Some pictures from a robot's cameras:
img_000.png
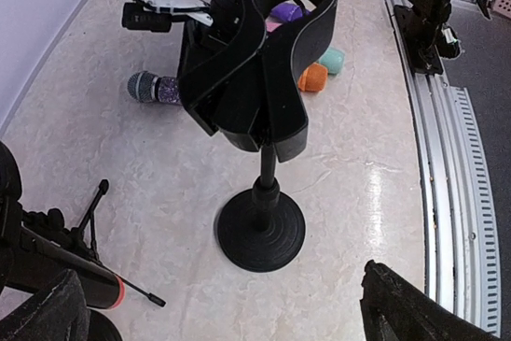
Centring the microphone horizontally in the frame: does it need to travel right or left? Right
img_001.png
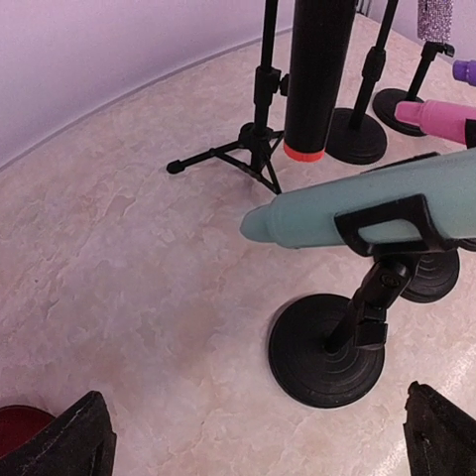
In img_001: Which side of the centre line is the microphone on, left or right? Right
